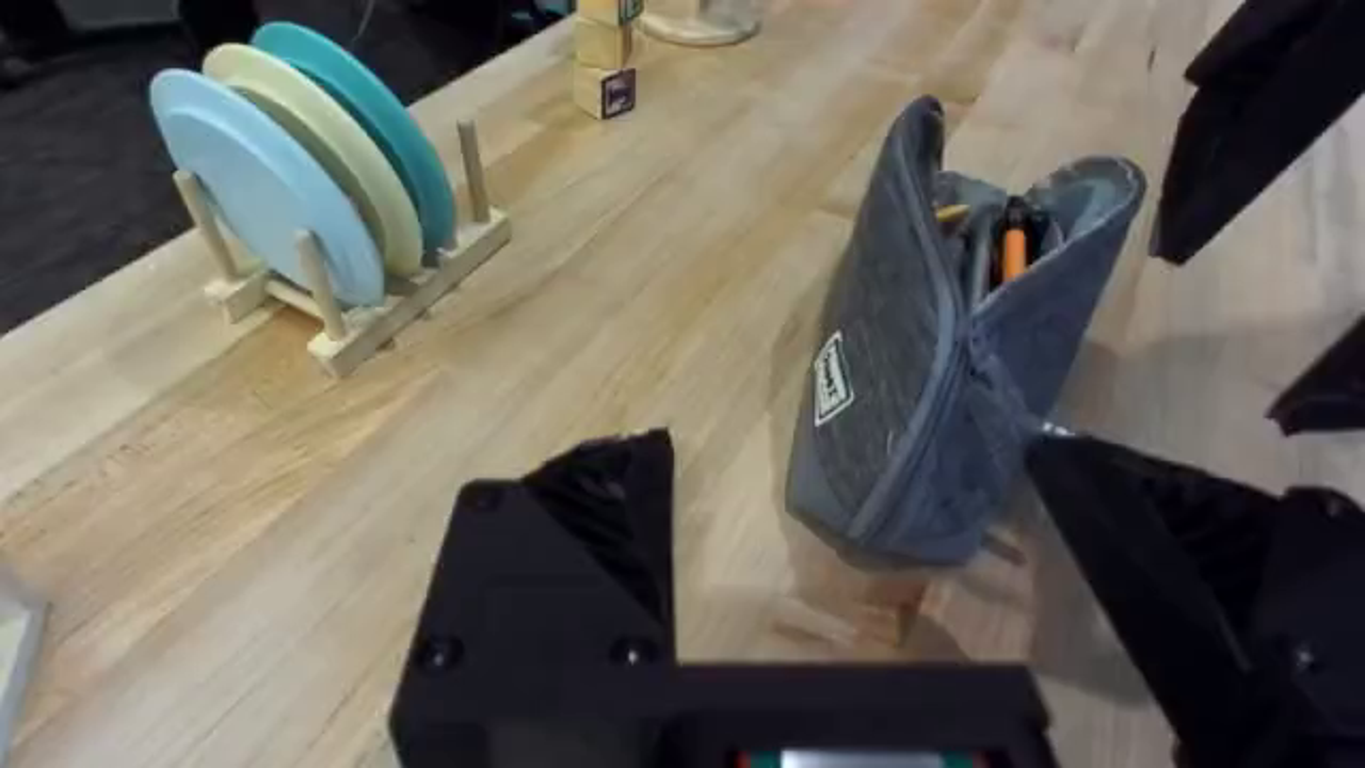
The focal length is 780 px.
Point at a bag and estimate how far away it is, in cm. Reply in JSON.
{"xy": [962, 365], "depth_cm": 25.9}
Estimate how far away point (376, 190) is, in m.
0.310
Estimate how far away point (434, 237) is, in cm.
36.8
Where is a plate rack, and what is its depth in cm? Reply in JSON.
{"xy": [355, 344], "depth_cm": 34.9}
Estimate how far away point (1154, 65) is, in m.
0.627
